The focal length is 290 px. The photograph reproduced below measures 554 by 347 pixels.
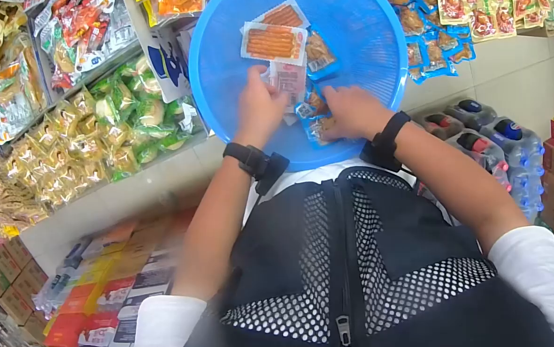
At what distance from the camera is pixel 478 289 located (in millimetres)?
196

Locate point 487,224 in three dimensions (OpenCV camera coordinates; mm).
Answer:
(267, 68, 294)

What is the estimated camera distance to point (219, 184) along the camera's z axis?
405 mm

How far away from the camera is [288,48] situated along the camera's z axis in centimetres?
50.3

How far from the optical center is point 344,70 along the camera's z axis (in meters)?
0.518

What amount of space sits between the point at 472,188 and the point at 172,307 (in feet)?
1.271

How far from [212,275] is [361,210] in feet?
0.669

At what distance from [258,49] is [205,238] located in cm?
34.9

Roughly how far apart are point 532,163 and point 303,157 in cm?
97.4

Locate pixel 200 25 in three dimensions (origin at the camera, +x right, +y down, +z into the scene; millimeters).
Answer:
(-127, -237, 414)

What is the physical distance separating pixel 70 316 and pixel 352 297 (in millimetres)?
1345

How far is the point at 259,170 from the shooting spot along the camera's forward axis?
1.450 ft

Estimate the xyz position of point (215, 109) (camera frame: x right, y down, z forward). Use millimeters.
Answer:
(-118, -120, 535)

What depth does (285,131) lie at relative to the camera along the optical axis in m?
0.565

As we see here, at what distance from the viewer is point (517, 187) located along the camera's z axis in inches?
33.64

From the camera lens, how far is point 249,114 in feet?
1.398

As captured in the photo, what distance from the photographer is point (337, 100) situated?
17.82 inches
